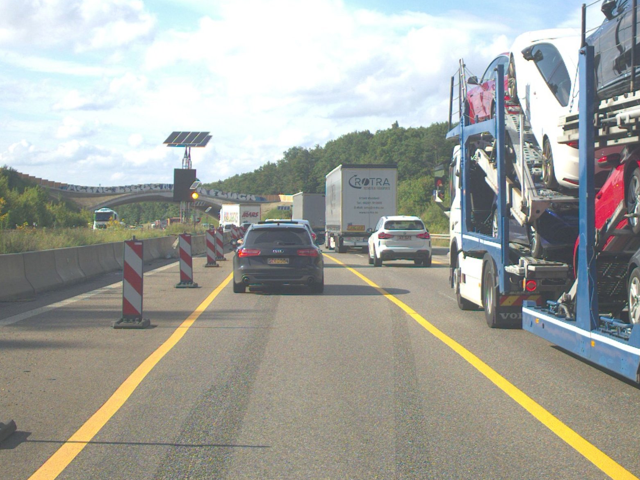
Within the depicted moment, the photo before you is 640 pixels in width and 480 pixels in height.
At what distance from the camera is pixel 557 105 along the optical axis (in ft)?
56.6

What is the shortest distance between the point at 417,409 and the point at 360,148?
5197 centimetres

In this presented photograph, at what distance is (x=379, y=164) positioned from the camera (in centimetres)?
6320

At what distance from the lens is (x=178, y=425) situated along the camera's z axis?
10.3 m

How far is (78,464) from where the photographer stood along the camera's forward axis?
8790mm

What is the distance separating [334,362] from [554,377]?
2503 mm

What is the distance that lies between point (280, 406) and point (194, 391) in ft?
4.28

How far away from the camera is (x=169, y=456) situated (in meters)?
9.02

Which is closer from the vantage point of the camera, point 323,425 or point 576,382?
point 323,425

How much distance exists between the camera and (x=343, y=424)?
1057cm

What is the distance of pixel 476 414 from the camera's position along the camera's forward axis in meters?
11.2

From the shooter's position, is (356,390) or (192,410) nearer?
(192,410)

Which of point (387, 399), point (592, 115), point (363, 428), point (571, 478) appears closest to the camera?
point (571, 478)

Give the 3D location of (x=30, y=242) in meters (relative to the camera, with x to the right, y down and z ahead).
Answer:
(-6.16, 0.06, 29.90)

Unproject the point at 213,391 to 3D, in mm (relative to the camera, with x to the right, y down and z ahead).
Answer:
(-946, 1337, 12500)

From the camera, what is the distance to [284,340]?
58.0 feet

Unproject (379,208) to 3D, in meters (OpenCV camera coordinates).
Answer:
(2.65, -1.41, 63.19)

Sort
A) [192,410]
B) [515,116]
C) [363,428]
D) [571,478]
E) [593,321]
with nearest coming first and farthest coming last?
[571,478], [363,428], [192,410], [593,321], [515,116]

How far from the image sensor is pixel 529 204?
17.9 meters

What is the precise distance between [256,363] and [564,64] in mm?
5739

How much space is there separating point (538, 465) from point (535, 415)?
227 cm

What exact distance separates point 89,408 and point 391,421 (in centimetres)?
248

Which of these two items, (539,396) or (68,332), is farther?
(68,332)
